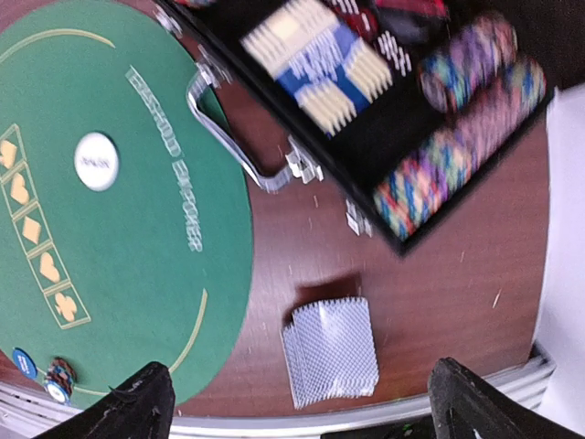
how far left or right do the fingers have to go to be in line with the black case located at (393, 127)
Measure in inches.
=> right 2.8
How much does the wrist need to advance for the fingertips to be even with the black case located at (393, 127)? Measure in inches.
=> 6.5
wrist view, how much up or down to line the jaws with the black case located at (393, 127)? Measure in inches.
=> up 2.4
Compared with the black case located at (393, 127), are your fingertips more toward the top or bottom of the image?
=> bottom
